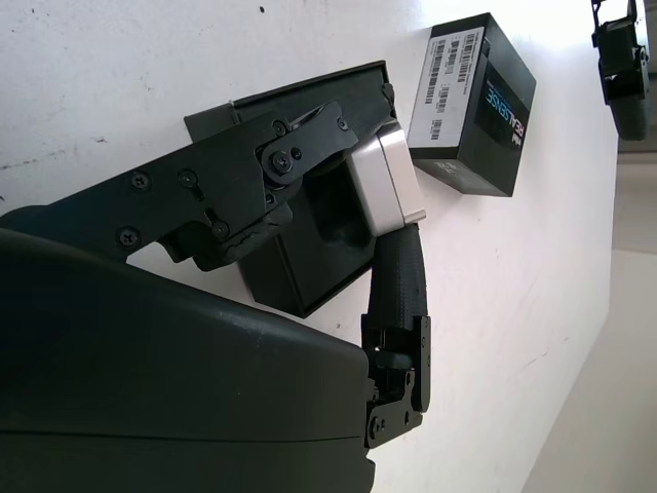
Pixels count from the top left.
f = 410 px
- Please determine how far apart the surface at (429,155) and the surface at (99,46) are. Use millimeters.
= 178
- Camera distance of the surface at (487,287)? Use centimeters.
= 37.0
